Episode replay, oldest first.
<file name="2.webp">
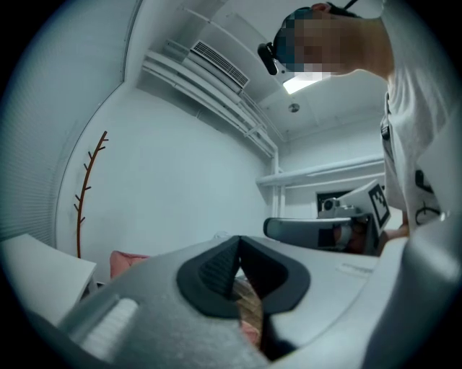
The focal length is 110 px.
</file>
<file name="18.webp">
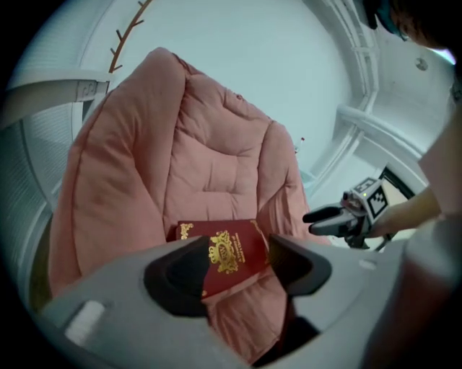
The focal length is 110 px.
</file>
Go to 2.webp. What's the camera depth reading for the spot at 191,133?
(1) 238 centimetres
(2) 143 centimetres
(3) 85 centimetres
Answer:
2
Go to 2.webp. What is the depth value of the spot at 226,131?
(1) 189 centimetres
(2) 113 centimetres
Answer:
1
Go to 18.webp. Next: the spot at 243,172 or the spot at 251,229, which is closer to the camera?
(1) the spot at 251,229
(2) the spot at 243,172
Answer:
1
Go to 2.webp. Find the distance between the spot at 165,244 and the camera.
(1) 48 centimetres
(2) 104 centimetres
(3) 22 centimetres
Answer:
2
